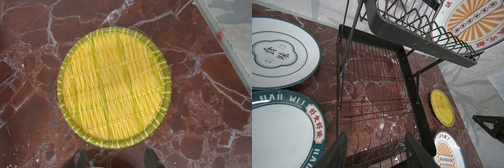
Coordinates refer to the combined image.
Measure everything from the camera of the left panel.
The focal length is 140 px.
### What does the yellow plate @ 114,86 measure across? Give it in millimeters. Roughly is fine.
About 182 mm

